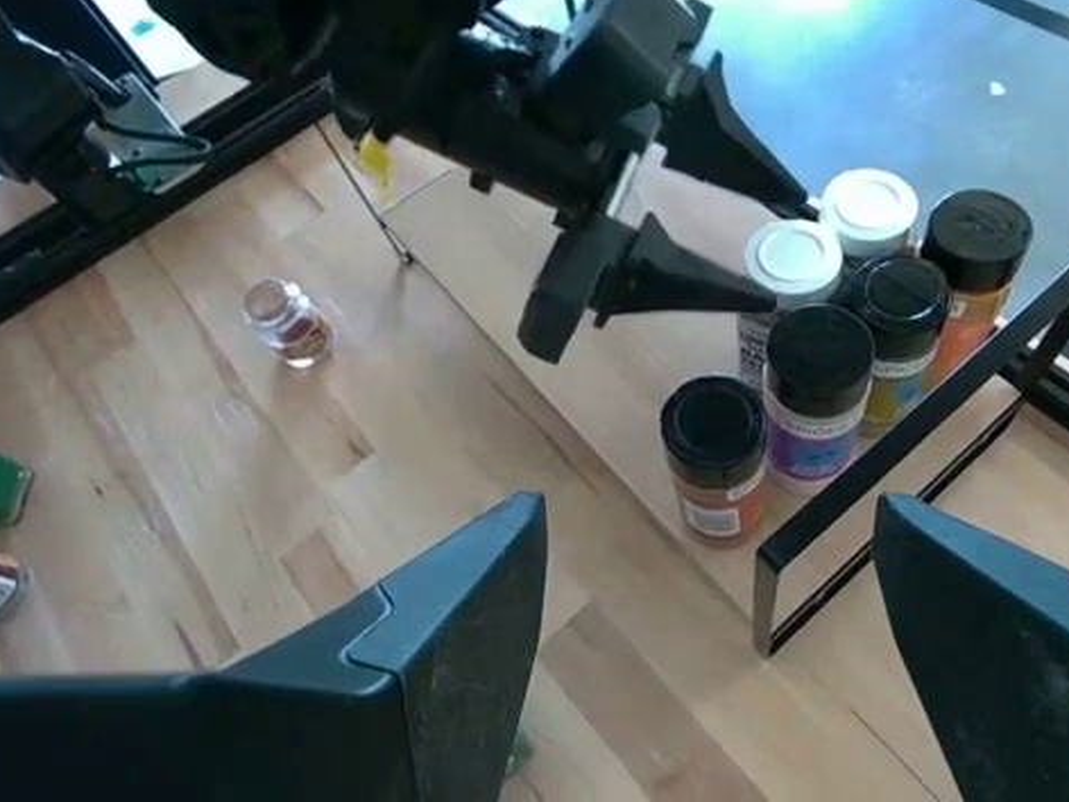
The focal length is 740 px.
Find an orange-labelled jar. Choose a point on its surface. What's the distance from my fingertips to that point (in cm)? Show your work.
Where the fingertips would meet: pixel (717, 522), depth ≈ 10.9 cm
Orange-labelled jar: pixel (714, 420), depth ≈ 30.6 cm
Forward = object depth − fingertip depth = 30.6 − 10.9 = 19.7 cm
Right of the fingertips ≈ 1.8 cm
Down from the fingertips ≈ -0.9 cm
Total distance = √(forward² + right² + down²) = √(19.7² + 1.8² + (-0.9)²) = 19.8 cm
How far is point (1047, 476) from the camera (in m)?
0.42
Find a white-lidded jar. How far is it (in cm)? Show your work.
Location: (870, 200)
Edges: (833, 230), (914, 190)
Span in the image = √((914 − 833)² + (230 − 190)²) = 90 px
Actual span ≈ 4.3 cm
Depth = focal length × actual span / span in the image = 740 × 4.3 / 90 = 35.4 cm
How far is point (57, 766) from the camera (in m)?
0.04
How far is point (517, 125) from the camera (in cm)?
29.5
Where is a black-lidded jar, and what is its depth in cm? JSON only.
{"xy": [895, 291], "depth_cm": 32.4}
